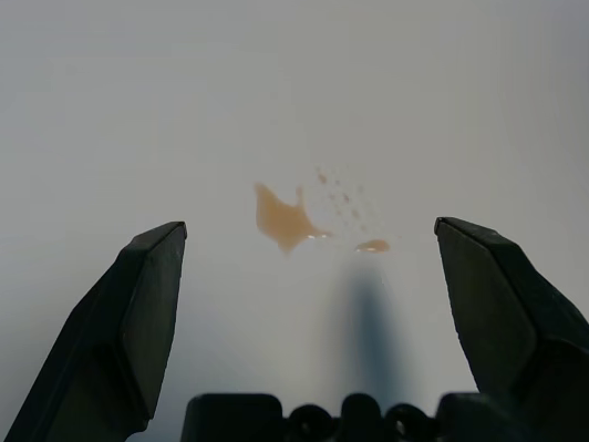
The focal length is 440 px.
| the spot at (216,380) distance from viewpoint | 14.6 cm |
| distance camera to the spot at (102,437) | 7.6 cm |
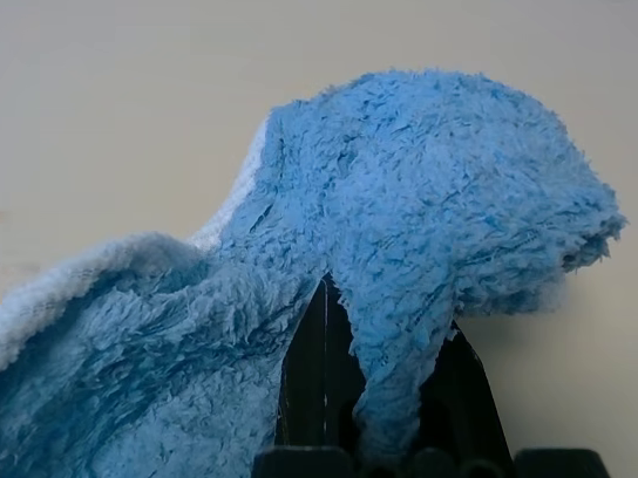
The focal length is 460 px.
| the spot at (429,281) distance from viewpoint | 7.8 cm |
| distance camera to the spot at (466,238) | 7.9 cm |
